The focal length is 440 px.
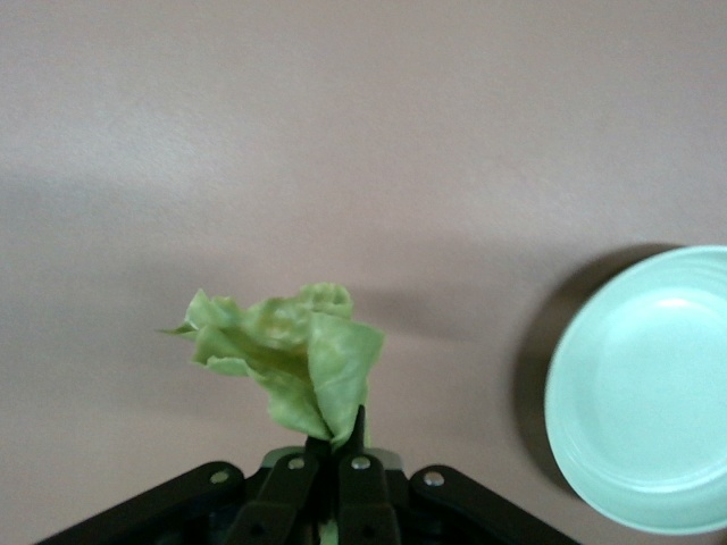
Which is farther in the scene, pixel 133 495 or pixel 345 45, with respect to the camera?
pixel 133 495

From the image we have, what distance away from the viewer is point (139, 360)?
0.29 m

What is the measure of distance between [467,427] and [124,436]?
23.9 cm

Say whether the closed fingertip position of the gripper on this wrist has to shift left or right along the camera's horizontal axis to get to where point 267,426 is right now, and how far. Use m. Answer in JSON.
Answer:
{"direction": "left", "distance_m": 0.059}

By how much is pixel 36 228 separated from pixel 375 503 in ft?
0.96

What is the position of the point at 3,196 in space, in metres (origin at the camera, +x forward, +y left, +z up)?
(0.275, 0.229, 0.051)

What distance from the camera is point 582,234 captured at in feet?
0.96

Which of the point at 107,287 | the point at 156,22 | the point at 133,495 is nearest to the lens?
the point at 156,22

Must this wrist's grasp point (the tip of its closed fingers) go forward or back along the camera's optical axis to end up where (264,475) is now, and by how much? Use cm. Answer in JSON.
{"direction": "back", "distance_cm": 4.5}

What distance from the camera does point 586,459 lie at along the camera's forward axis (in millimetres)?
302

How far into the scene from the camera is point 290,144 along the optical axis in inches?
10.92

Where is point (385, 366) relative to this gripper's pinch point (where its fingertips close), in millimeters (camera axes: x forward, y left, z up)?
(137, -23, 1)

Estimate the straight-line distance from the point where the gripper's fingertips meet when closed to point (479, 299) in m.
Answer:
0.17

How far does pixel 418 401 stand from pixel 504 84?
21.6cm

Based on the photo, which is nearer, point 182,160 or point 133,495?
point 182,160

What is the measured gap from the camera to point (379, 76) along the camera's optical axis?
0.896 feet

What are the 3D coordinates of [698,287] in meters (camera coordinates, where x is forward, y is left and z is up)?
(0.291, -0.220, -0.007)

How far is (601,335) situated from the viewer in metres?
0.29

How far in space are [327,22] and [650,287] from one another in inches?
10.52

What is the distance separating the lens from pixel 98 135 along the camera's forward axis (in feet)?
0.89

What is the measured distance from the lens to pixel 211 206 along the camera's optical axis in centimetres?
28.1

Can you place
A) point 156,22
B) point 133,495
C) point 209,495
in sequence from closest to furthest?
point 209,495, point 156,22, point 133,495

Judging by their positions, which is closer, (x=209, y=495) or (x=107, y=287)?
(x=209, y=495)

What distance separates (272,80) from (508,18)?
15.1cm

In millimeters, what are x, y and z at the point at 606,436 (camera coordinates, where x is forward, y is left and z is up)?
(307, -168, -112)

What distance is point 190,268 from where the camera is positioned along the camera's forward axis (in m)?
0.29
